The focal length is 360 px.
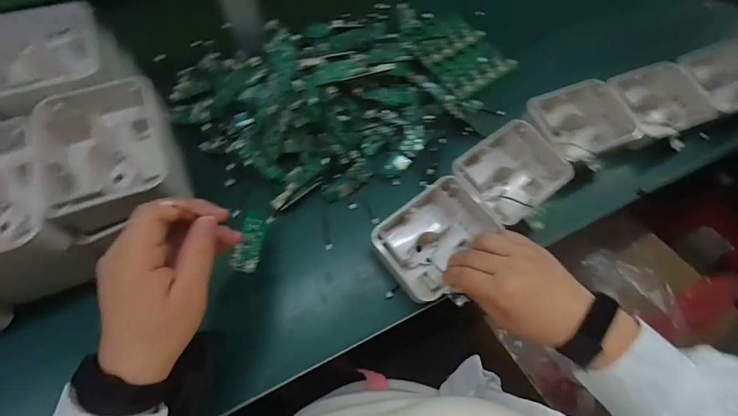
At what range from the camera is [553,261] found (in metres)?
0.340

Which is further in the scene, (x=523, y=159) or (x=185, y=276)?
(x=523, y=159)

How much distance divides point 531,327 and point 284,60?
0.393 meters

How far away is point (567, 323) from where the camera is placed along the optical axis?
0.317 m

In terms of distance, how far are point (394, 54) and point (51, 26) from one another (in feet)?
1.271

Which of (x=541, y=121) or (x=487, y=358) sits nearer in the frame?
(x=541, y=121)

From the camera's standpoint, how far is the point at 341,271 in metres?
0.427

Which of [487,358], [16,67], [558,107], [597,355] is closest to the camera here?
[597,355]

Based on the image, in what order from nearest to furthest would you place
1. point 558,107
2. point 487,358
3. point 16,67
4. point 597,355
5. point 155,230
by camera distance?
point 155,230 < point 597,355 < point 16,67 < point 558,107 < point 487,358

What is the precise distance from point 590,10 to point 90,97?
88.2 centimetres

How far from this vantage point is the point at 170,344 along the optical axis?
0.267m

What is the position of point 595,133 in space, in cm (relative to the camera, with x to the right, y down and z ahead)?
(31.3, -10.2, 49.2)

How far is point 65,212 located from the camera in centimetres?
31.2

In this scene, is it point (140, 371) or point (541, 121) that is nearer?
point (140, 371)

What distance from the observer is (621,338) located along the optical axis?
31.2 cm

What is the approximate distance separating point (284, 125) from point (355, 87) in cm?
9.8

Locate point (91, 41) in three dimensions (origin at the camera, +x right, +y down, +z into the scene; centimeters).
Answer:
(-29.3, -17.6, 39.2)

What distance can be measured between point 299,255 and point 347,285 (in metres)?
0.066

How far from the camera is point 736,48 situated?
0.513 meters

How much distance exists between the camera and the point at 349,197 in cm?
45.5

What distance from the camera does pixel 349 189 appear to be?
45.6 centimetres

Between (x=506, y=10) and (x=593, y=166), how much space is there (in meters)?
0.572

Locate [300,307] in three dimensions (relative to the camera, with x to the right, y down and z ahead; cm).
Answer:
(-7.6, 11.1, 41.1)
